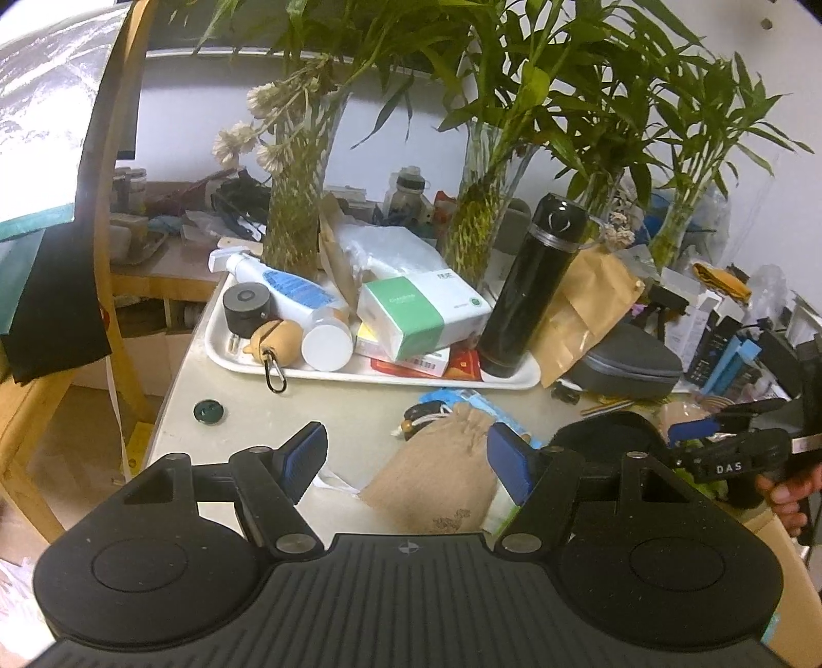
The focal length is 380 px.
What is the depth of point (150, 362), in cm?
73.2
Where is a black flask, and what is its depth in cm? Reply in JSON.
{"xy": [549, 246], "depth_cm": 39.8}
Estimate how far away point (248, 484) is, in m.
0.08
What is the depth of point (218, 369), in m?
0.38
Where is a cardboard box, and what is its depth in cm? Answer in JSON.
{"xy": [417, 314], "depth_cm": 41.0}
